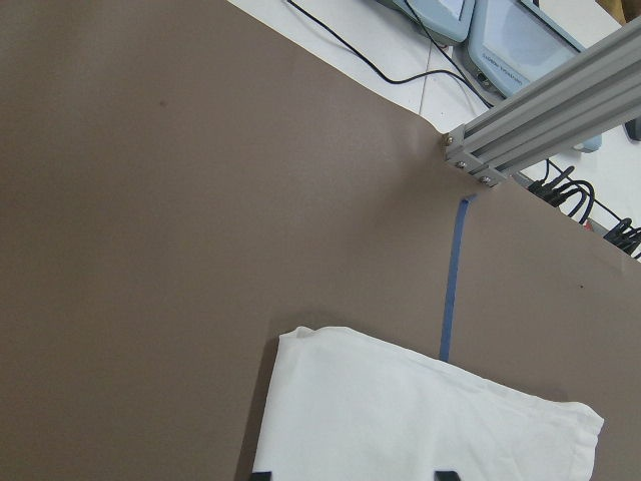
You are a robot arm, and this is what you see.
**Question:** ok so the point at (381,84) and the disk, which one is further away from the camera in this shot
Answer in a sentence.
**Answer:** I don't see the disk anywhere in the frame.

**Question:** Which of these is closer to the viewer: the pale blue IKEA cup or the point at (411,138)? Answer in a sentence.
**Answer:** I can't tell, because I don't see any pale blue IKEA cup.

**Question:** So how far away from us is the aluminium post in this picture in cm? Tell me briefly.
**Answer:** 38.0cm.

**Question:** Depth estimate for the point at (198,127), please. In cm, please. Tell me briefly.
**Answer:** About 33.2cm from the camera.

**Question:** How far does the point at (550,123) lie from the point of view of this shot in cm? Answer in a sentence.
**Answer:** The camera is 37.6cm from the point at (550,123).

